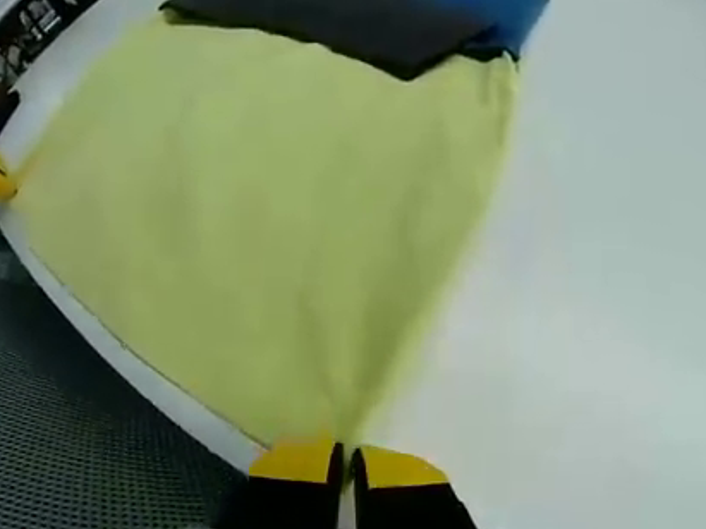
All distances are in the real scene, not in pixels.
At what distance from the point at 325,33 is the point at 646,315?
0.249m

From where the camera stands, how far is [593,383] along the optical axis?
0.385 ft

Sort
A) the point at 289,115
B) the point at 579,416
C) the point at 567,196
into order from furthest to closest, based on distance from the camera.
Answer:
the point at 289,115 → the point at 567,196 → the point at 579,416

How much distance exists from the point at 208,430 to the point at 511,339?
0.413 feet

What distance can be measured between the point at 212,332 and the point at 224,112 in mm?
132

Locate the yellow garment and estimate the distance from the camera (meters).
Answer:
[267,193], 0.166 meters

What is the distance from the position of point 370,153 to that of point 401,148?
0.015 metres

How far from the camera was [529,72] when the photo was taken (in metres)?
0.183

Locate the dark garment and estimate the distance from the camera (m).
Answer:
(361, 0), 0.224 m

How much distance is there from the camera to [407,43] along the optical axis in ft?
0.643

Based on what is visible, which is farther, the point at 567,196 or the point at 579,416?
the point at 567,196

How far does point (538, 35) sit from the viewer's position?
0.658 feet

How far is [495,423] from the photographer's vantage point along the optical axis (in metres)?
0.118

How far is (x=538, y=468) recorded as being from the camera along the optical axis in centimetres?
10.8

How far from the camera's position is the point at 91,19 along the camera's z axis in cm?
35.1

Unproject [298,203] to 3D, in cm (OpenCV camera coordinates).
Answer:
(-2.5, -2.8, 16.1)

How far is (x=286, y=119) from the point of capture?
0.183 m

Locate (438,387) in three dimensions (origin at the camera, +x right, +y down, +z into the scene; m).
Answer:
(0.032, 0.045, 0.126)

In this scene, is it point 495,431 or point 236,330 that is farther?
point 236,330
